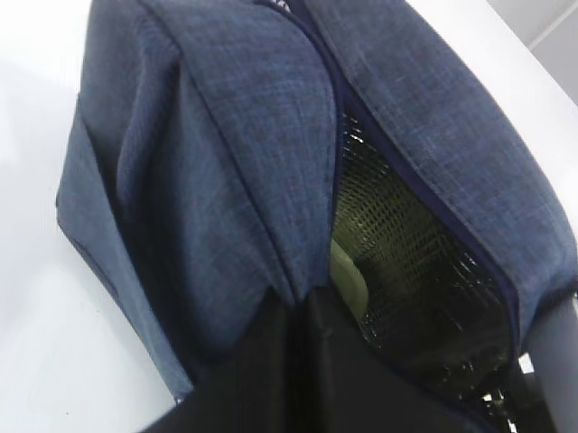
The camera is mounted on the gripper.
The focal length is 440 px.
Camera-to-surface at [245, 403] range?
About 0.068 m
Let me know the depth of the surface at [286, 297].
About 0.103 m
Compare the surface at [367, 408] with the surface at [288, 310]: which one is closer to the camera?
The surface at [367, 408]
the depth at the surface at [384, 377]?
About 0.076 m
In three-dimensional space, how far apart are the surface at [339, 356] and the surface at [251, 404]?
About 0.021 m
